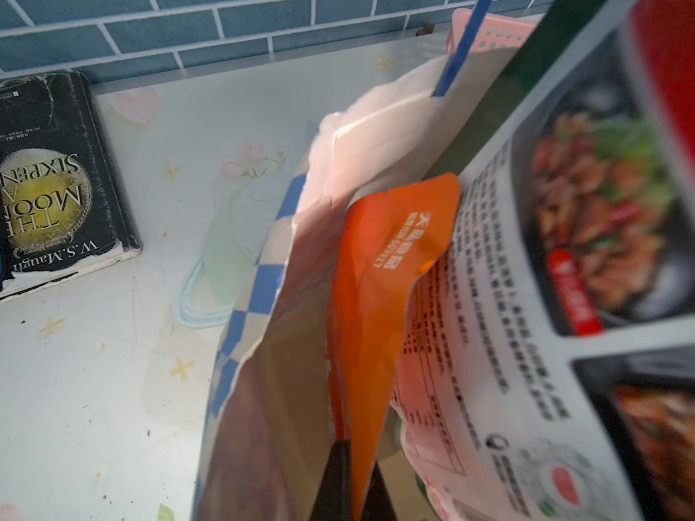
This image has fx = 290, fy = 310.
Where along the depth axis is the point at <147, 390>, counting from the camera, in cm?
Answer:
Somewhere near 29.2 centimeters.
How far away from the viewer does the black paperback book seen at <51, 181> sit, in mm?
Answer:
Estimated at 315 millimeters.
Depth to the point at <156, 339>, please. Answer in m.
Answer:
Roughly 0.304 meters from the viewpoint.
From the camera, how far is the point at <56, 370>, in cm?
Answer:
Its depth is about 28.6 centimeters.
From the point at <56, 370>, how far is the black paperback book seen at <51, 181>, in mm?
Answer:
Looks like 183 millimeters.
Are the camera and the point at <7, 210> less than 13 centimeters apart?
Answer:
No.
